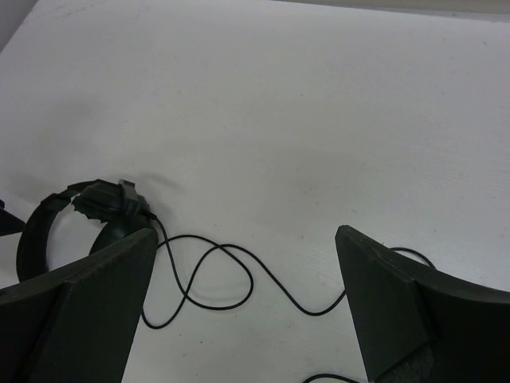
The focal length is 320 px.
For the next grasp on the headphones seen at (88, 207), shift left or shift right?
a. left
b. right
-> a. left
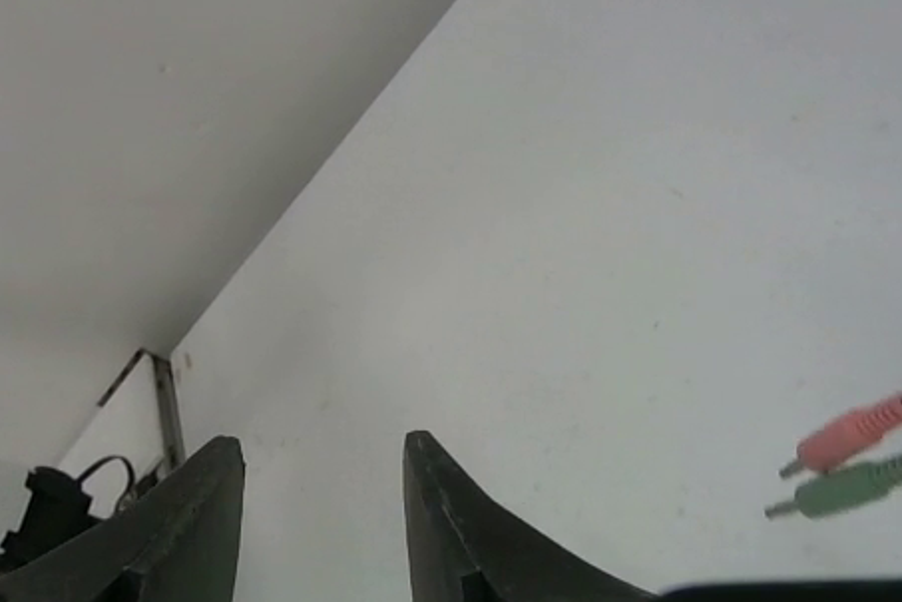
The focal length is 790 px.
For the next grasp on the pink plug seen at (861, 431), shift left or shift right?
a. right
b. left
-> a. right
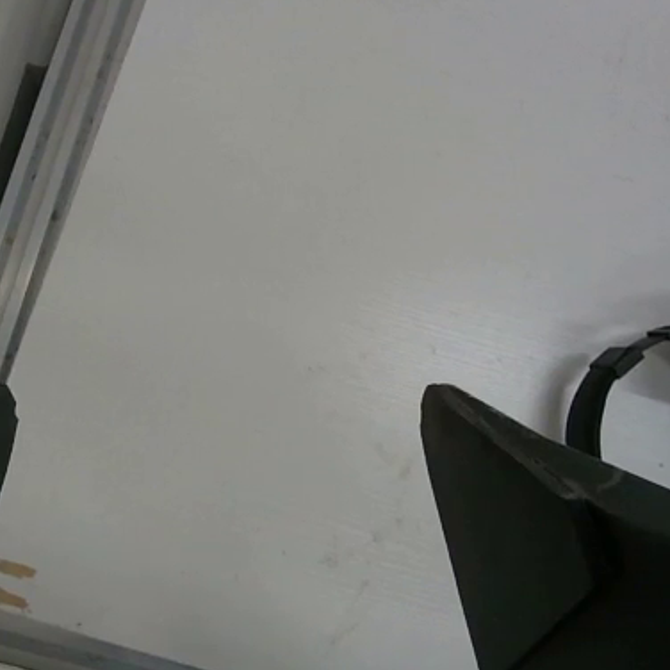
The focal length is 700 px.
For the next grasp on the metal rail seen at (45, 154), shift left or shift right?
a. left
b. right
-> a. left
